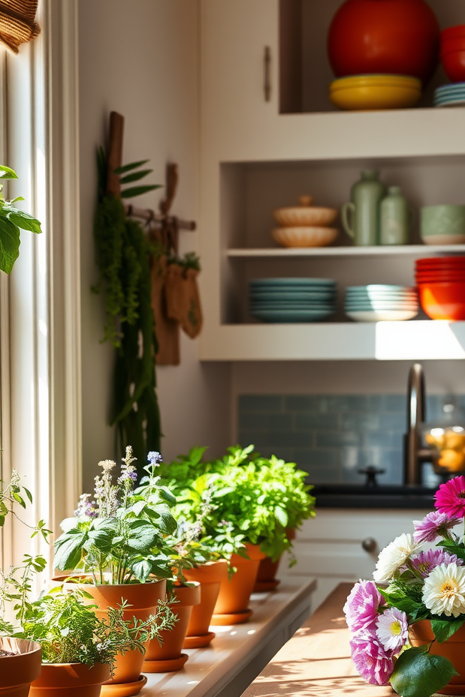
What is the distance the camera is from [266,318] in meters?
3.82

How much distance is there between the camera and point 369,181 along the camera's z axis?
391 cm

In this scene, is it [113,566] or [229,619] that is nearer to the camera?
[113,566]

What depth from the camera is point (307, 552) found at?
11.9ft

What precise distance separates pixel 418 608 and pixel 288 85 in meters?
2.65

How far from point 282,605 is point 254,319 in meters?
1.63

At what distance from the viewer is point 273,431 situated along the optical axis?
13.7 ft

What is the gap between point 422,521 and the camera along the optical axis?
69.1 inches

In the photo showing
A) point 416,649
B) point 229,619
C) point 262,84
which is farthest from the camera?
point 262,84

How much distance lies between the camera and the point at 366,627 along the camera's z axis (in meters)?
1.66

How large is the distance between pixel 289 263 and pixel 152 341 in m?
1.62

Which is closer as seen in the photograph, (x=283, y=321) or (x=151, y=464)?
(x=151, y=464)

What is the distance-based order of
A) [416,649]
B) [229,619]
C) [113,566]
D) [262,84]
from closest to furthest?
[416,649]
[113,566]
[229,619]
[262,84]

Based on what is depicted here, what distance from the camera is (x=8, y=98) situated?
220 cm

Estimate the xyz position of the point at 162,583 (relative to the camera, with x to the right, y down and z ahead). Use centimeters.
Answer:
(-12, 41, 197)

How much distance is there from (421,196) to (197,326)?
1.10m

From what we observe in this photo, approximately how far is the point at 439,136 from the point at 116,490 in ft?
6.76

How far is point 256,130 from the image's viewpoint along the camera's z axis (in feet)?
12.3

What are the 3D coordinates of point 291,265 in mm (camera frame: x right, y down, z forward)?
(218, -303, 4225)

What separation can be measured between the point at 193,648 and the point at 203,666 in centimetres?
15

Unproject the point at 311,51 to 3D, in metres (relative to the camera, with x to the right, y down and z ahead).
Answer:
(0.29, -1.08, 4.22)

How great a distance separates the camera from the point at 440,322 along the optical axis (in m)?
3.67

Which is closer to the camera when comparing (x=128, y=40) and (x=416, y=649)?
(x=416, y=649)
